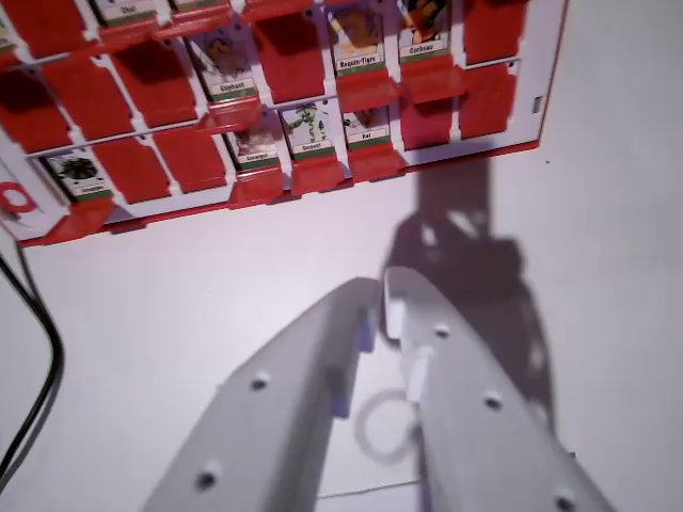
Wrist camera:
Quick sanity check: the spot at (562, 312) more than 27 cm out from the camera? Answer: no
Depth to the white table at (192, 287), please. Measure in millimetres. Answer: Depth: 222 mm.
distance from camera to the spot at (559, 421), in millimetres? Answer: That's 206 mm.
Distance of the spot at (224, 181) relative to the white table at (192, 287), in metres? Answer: Estimated: 0.068 m.
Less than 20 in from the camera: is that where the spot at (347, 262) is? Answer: yes
